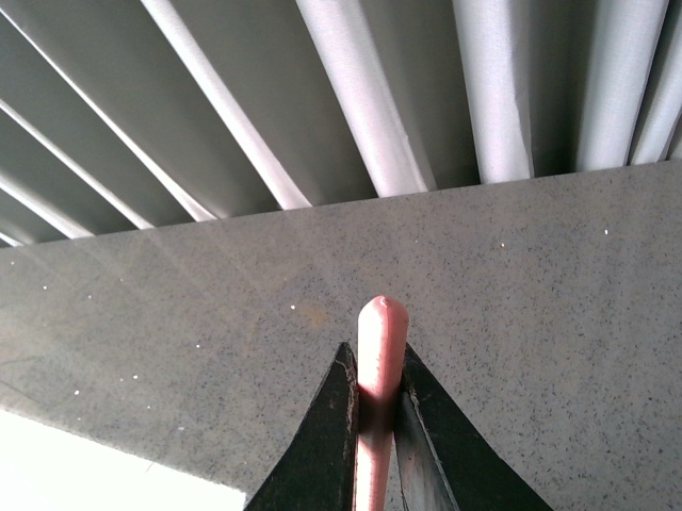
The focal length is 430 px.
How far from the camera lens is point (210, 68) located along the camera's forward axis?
1.318ft

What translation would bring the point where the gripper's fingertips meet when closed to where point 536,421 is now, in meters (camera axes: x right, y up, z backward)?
(0.140, -0.099, -0.217)

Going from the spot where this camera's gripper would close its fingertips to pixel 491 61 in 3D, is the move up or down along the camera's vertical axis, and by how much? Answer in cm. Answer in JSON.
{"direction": "up", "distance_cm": 19.4}

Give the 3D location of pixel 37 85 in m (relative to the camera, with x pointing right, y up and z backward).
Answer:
(-0.338, 0.195, -0.469)

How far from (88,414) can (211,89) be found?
0.382 metres

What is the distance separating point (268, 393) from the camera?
0.411 m

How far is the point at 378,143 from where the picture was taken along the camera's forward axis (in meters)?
0.457

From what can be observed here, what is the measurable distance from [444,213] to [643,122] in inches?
7.93

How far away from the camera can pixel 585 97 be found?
1.338 ft

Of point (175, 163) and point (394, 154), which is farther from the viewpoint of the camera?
point (175, 163)

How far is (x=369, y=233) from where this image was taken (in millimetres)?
495

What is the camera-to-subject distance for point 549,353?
344mm

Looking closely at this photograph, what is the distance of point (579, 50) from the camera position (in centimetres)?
37.9

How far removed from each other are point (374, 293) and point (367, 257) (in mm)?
51

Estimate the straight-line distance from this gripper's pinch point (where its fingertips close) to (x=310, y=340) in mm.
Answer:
339

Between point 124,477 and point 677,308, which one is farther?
point 124,477

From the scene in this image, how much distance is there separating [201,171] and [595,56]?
45.5 cm

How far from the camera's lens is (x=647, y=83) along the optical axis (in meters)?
0.369

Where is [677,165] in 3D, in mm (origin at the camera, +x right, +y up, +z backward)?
(327, 92, -409)

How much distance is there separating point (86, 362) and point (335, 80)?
0.452 meters

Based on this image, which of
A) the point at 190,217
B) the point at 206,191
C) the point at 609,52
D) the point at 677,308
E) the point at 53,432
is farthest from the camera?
the point at 190,217

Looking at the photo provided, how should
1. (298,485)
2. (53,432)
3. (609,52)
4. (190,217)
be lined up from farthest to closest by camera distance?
(190,217) → (53,432) → (609,52) → (298,485)

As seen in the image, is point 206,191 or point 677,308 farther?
point 206,191

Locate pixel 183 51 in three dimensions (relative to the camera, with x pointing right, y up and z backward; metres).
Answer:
(-0.148, 0.197, -0.397)

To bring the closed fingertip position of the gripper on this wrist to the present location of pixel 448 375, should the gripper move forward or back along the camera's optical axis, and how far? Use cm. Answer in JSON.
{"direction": "forward", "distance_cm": 26.1}

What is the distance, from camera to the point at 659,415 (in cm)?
29.4

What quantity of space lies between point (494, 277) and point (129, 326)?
445 millimetres
